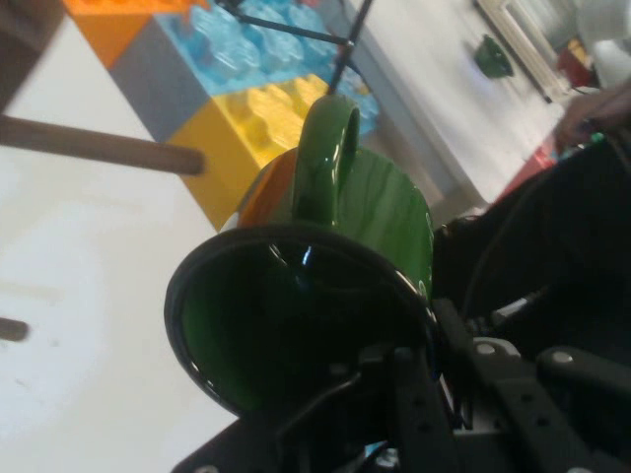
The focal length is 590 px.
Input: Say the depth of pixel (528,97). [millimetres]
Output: Roughly 2065mm from the viewpoint.
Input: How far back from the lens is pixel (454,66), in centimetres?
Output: It's roughly 158cm from the lens.
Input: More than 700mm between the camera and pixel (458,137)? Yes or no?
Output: yes
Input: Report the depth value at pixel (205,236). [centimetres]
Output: It's roughly 62cm from the lens.
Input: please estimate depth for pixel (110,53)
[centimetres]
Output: Depth: 89cm.
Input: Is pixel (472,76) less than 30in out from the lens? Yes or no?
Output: no
